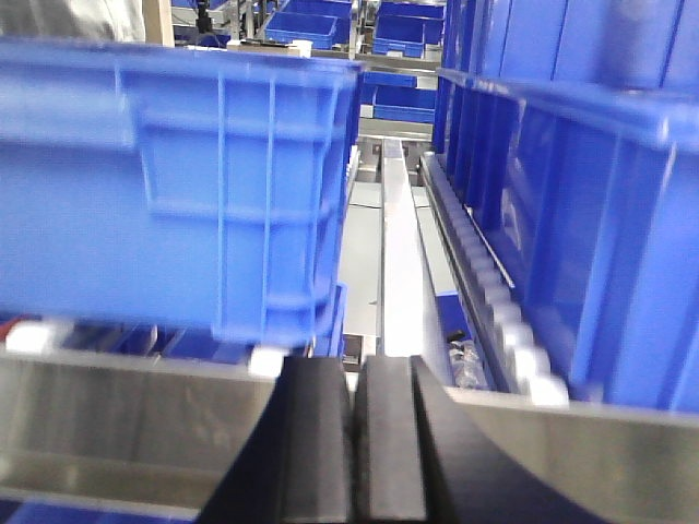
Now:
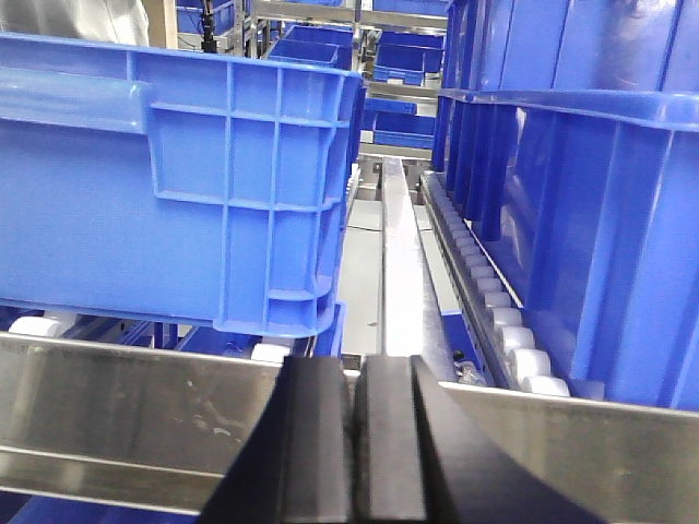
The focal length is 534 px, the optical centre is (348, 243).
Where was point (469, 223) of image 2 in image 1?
[469, 209]
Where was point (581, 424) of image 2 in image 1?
[580, 432]
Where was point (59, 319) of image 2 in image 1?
[59, 327]
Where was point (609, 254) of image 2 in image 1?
[609, 260]
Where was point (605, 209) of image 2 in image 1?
[605, 215]
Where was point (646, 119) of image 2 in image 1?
[647, 129]
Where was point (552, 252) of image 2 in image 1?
[552, 251]
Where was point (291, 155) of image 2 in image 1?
[285, 165]
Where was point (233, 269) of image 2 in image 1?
[230, 278]
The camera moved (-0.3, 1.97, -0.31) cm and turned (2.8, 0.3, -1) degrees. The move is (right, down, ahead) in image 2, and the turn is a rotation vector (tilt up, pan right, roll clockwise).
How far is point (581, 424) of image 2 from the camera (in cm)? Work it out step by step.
Same point in image 1: (580, 432)
Lens distortion: small
Without the rotation = (580, 432) rotated by (-2.8, -0.3, 1) degrees = (577, 466)
Disparity in y = 466 − 424 = 42 px
Pixels from centre = 466 − 243 = 223 px
Depth = (focal length × move down − pixels from centre × move ahead) / disparity = (534 × 1.97 − 223 × (-0.31)) / 42 = (1051.98 − (-69.13)) / 42 = 1121.11 / 42 = 26.7 cm
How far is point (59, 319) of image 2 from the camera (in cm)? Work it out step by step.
Same point in image 1: (59, 327)
Lens distortion: small
Without the rotation = (59, 327) rotated by (-2.8, -0.3, 1) degrees = (51, 349)
Disparity in y = 349 − 319 = 30 px
Pixels from centre = 349 − 243 = 106 px
Depth = (focal length × move down − pixels from centre × move ahead) / disparity = (534 × 1.97 − 106 × (-0.31)) / 30 = (1051.98 − (-32.86)) / 30 = 1084.84 / 30 = 36.2 cm
